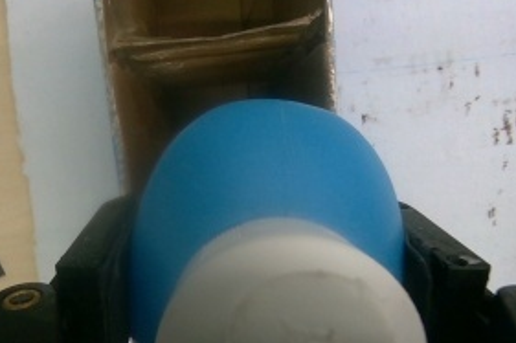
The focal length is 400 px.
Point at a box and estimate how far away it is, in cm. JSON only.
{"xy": [217, 39], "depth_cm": 19.3}
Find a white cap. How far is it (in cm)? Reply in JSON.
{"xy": [289, 336], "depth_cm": 5.3}
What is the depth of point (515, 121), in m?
0.346
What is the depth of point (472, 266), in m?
0.074
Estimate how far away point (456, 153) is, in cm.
35.0
